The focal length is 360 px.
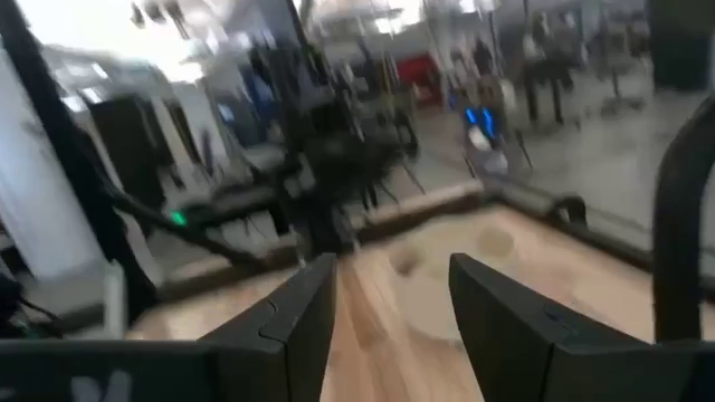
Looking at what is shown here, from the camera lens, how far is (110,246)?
619mm

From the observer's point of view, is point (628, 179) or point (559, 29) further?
point (559, 29)

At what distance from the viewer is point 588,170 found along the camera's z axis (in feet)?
10.145

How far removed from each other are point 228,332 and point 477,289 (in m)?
0.055

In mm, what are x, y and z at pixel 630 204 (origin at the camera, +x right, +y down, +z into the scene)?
(1809, 16, 2377)

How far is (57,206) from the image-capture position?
3.535 metres

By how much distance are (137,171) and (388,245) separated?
3954 mm

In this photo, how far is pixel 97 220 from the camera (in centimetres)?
60.4

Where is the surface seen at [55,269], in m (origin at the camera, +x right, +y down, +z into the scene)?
(-3.025, 0.671, 3.565)

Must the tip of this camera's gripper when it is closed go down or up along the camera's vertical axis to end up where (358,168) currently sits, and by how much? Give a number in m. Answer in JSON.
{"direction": "up", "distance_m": 0.055}

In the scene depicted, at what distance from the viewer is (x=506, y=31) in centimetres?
430.5

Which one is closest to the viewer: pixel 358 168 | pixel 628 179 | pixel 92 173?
pixel 358 168

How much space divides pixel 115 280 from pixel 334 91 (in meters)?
0.503

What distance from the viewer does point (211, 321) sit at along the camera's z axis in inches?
22.62

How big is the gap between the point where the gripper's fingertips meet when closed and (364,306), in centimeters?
42.6

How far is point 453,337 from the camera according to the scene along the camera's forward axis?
410mm

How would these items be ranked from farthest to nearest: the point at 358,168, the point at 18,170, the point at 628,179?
the point at 18,170
the point at 628,179
the point at 358,168

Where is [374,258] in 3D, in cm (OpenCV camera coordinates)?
(2.9, 10.0, 64.6)

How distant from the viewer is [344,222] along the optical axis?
2.403 ft

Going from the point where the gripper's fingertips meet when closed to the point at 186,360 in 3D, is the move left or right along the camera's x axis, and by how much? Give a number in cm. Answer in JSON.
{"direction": "left", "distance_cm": 2.7}

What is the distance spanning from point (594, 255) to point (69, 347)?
57.9 cm

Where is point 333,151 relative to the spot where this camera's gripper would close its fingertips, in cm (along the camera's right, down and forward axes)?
(-3.8, -7.4, 28.3)

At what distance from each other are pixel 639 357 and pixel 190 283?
2.465ft

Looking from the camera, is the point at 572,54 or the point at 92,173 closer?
the point at 92,173

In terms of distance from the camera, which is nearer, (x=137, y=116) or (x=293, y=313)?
(x=293, y=313)

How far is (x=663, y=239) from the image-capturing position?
18.3cm
